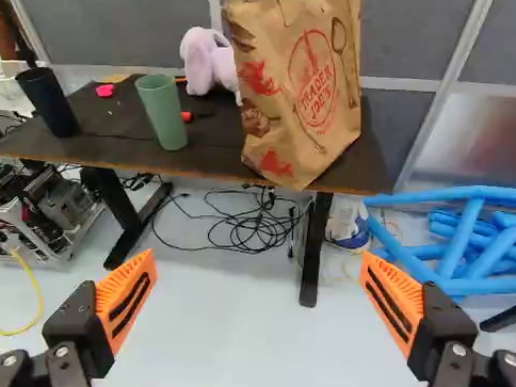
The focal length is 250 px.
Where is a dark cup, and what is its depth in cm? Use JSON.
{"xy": [47, 101], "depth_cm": 65.7}
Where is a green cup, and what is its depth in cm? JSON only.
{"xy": [162, 110], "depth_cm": 58.1}
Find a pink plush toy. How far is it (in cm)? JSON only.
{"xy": [209, 60], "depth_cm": 83.1}
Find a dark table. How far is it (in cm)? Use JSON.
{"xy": [227, 158], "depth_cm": 63.5}
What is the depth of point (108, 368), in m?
0.121
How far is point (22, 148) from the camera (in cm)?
69.3
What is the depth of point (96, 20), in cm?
103.3
